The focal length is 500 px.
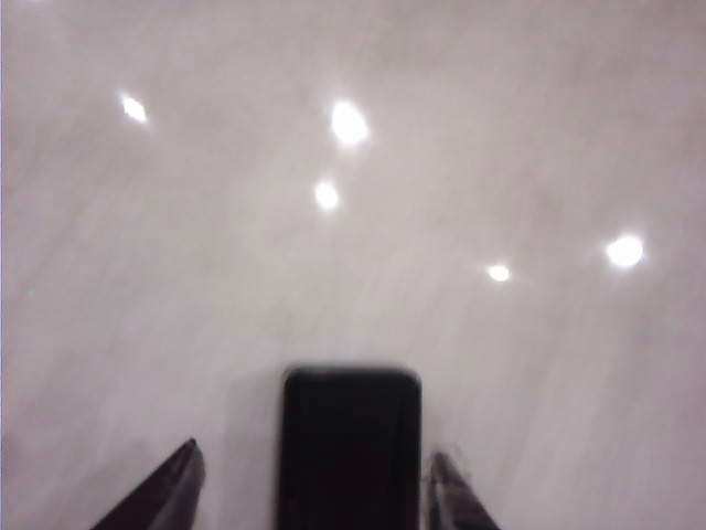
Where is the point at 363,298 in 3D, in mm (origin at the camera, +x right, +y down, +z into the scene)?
(2, 15, 211)

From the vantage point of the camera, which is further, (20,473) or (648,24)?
(648,24)

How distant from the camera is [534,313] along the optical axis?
219 millimetres

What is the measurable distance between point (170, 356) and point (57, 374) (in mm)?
41

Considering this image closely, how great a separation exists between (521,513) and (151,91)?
0.233 m

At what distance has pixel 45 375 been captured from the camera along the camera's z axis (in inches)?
7.55

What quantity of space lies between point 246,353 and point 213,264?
39 mm

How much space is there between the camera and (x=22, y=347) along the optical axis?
0.631 ft

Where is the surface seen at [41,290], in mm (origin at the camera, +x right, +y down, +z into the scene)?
(-124, 11, 196)

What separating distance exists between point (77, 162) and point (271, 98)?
0.273 feet

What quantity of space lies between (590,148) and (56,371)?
0.246m

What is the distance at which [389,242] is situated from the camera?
21.6 centimetres

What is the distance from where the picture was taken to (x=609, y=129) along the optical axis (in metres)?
0.238

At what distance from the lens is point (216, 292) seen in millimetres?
204

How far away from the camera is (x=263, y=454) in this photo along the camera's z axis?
19.7cm

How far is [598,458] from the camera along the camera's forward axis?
0.213 metres

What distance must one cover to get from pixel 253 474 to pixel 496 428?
10.0 centimetres

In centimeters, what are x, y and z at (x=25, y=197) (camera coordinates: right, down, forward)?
(-13.2, -2.6, 20.0)

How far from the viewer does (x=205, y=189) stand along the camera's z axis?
0.209 m
